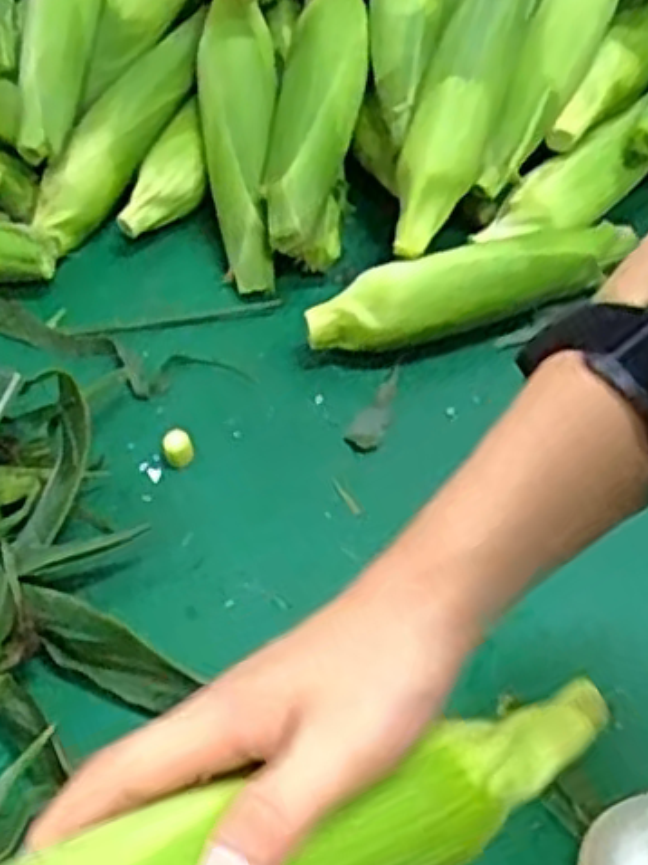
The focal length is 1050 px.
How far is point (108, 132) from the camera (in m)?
0.79
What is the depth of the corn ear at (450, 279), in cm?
72.0
